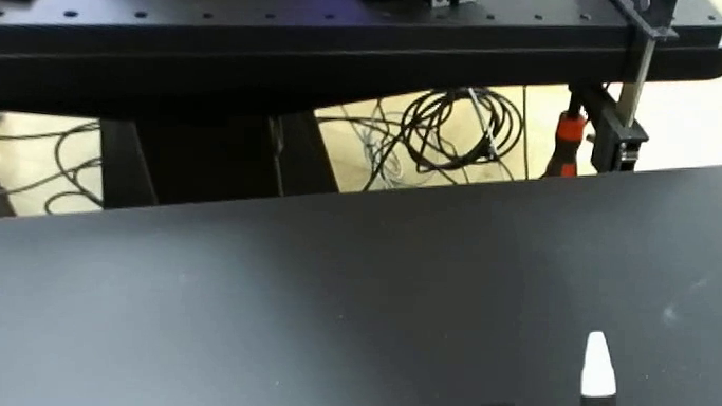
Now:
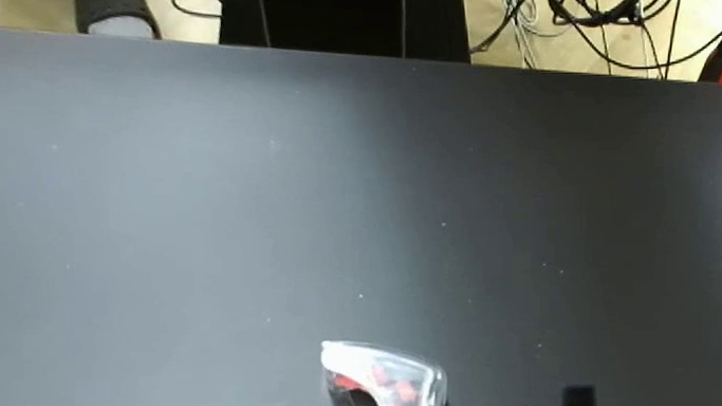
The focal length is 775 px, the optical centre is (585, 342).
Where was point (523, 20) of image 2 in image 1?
[390, 174]
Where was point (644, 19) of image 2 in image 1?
[499, 156]
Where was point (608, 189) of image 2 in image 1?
[473, 268]
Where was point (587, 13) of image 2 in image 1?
[446, 158]
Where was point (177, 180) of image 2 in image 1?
[101, 318]
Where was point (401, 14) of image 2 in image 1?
[276, 171]
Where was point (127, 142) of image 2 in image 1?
[52, 295]
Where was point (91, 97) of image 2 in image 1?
[14, 265]
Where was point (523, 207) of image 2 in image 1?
[405, 293]
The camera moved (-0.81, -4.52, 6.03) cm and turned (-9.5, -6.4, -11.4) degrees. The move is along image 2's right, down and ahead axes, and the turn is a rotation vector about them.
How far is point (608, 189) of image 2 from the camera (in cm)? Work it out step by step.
Same point in image 1: (473, 268)
Lens distortion: small
Without the rotation = (473, 268) rotated by (9.5, 6.4, 11.4) degrees = (588, 124)
Disparity in y = 124 - 189 = -65 px
Pixels from centre = 124 - 342 = -218 px
Depth = (focal length * move down - pixels from centre * move ahead) / disparity = (775 * (-4.52) - (-218) * 6.03) / (-65) = (-3503 - (-1314.54)) / (-65) = -2188.46 / (-65) = 33.7 cm
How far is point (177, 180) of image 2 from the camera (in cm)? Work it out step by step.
Same point in image 1: (101, 318)
Lens distortion: small
Without the rotation = (101, 318) rotated by (9.5, 6.4, 11.4) degrees = (228, 109)
Disparity in y = 109 - 180 = -71 px
Pixels from centre = 109 - 342 = -233 px
Depth = (focal length * move down - pixels from centre * move ahead) / disparity = (775 * (-4.52) - (-233) * 6.03) / (-71) = (-3503 - (-1404.99)) / (-71) = -2098.01 / (-71) = 29.5 cm
